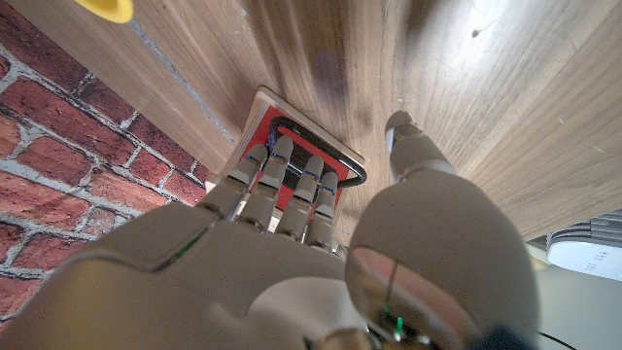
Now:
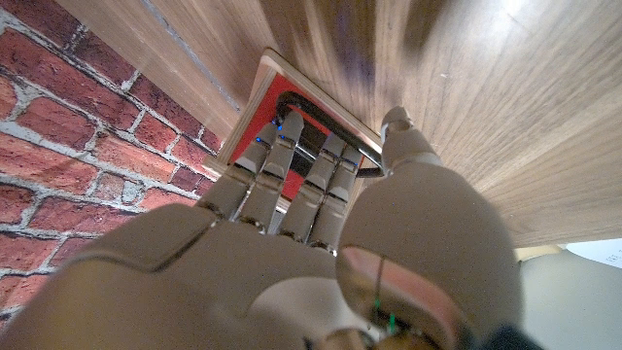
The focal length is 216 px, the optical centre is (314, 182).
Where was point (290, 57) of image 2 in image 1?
[280, 93]
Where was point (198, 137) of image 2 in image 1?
[191, 171]
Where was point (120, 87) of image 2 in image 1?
[119, 125]
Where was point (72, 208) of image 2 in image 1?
[59, 245]
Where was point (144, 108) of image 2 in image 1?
[140, 145]
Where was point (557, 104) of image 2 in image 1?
[482, 116]
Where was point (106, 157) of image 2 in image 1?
[100, 192]
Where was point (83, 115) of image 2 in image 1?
[81, 152]
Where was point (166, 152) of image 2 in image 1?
[159, 186]
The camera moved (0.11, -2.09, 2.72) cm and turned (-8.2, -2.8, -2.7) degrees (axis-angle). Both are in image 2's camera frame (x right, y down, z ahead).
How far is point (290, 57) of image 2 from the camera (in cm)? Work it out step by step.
In image 1: (280, 93)
Lens distortion: small, but non-square pixels can throw off triangulation
Estimated depth ≈ 18.7 cm
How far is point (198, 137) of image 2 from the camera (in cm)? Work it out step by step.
In image 1: (191, 171)
Lens distortion: small
Corrected for the turn = (191, 171) rotated by (8.2, 2.8, 2.7) degrees = (204, 135)
Disparity in x = 204 - 198 = 6 px, too small to triangulate
Estimated depth ≈ 61.4 cm
